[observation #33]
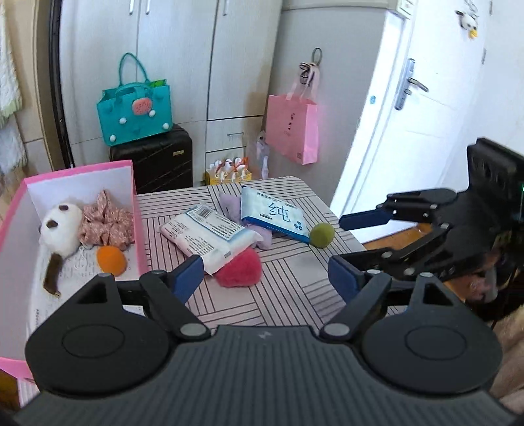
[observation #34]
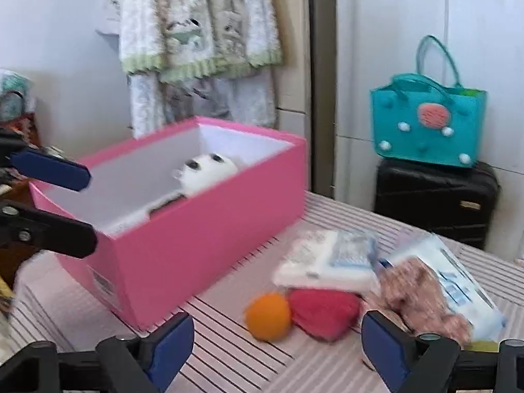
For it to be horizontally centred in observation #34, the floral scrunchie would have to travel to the left.
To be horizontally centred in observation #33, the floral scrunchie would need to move right.
